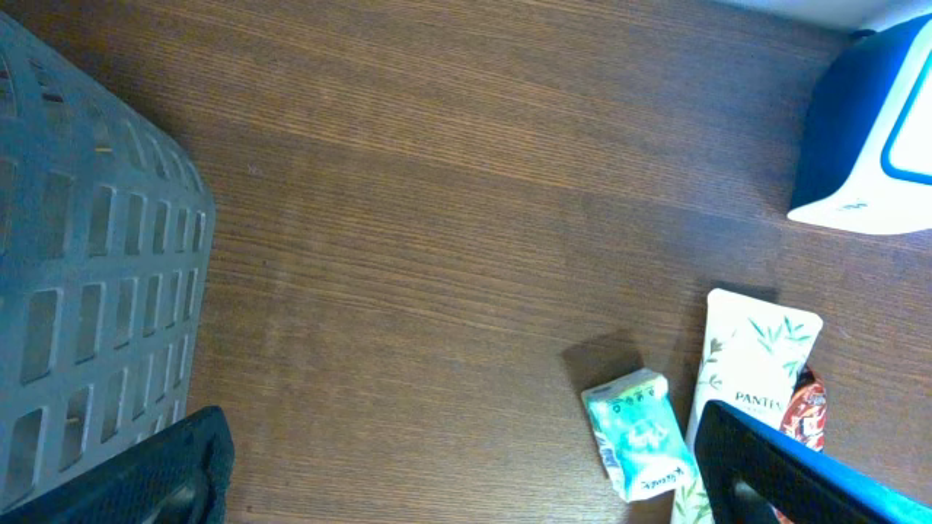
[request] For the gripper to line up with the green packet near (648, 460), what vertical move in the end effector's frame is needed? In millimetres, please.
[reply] Down by 171 mm
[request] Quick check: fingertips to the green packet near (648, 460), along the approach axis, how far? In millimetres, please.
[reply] Around 142 mm
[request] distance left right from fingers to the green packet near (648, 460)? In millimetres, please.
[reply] Right by 115 mm
